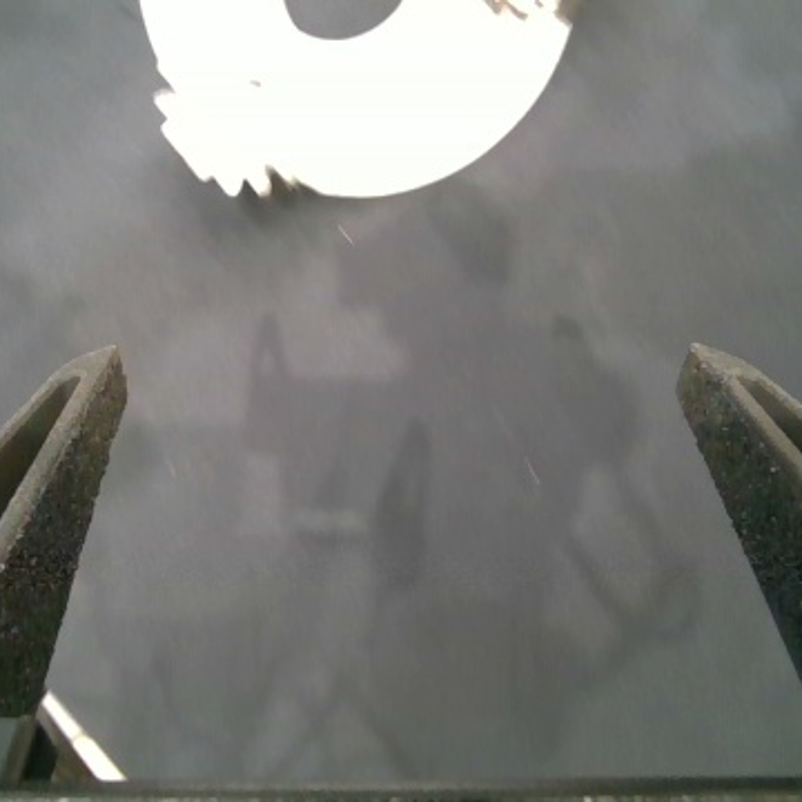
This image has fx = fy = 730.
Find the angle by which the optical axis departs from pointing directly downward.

~13°

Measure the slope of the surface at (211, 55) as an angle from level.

~5°

